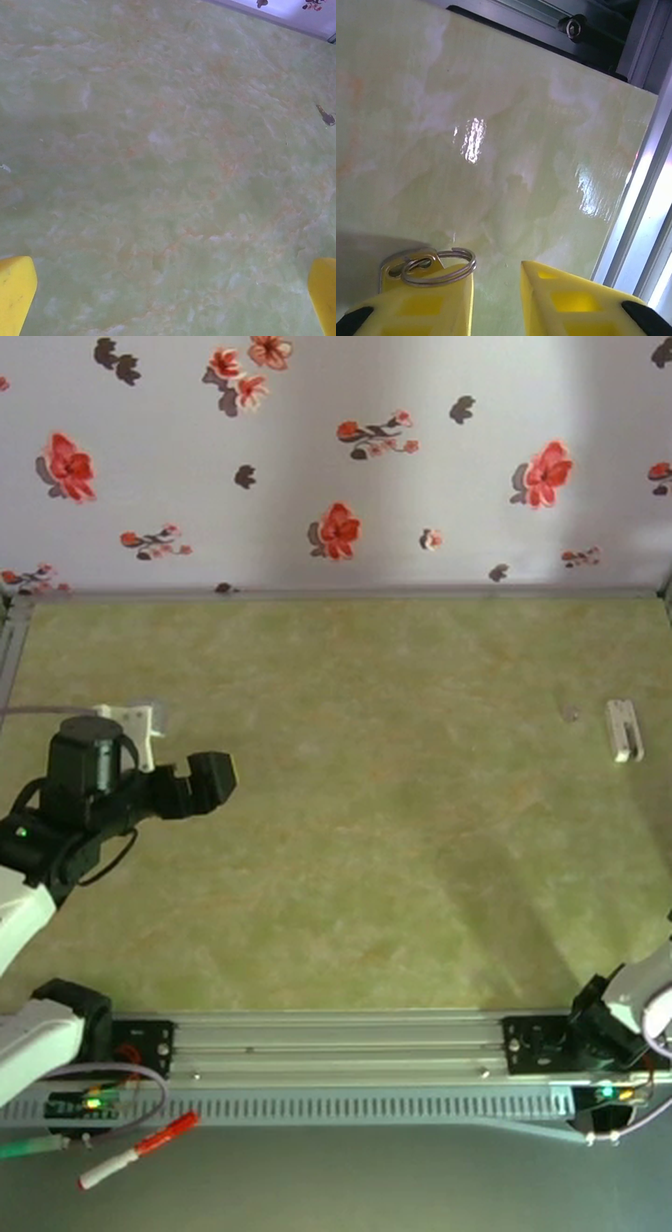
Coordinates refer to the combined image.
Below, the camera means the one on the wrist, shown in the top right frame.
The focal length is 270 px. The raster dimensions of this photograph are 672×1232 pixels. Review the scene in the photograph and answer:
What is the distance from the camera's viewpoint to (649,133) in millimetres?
123

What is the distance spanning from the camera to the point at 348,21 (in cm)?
6.1

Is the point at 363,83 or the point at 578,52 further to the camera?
the point at 578,52

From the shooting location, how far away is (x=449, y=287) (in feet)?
0.236

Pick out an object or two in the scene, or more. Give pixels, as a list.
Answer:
- key ring [438,265]

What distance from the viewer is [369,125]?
69mm

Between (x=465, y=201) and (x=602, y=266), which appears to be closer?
(x=465, y=201)

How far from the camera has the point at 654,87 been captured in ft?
0.400

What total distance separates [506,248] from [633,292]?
10.2 cm

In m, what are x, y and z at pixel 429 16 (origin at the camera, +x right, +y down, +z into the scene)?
(-0.019, -0.039, 0.068)

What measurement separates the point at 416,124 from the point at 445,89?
0.013 m

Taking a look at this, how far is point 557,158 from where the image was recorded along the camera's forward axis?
102 millimetres

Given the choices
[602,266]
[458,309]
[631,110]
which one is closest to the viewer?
[458,309]

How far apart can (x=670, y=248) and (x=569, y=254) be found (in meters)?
0.077

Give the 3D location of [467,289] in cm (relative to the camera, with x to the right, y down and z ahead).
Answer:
(-1.1, 3.5, 7.8)

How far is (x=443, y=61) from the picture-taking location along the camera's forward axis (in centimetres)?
7.3

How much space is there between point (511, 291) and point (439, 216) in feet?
0.164

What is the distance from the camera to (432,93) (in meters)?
0.074
